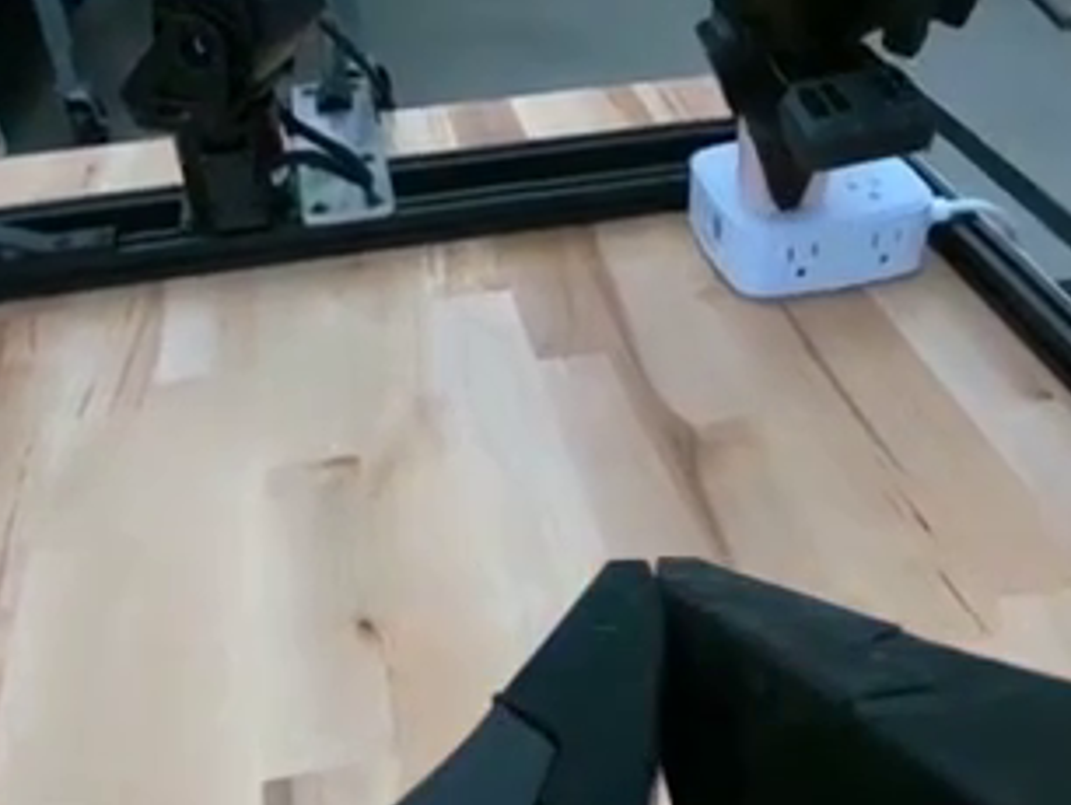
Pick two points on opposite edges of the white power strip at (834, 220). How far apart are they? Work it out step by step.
Real size ~ 12.5 cm
Edge pixels: (691, 220), (939, 220)
Size in the image = 939 - 691 = 248 px
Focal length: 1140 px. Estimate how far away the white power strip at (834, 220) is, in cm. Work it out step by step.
Distance = focal length * real size / size in the image = 1140 * 12.5 / 248 = 57.5 cm
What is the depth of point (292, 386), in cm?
53.0
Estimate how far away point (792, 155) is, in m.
0.479
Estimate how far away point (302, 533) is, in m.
0.453
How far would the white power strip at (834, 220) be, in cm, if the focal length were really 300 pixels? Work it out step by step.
Distance = focal length * real size / size in the image = 300 * 12.5 / 248 = 15.1 cm
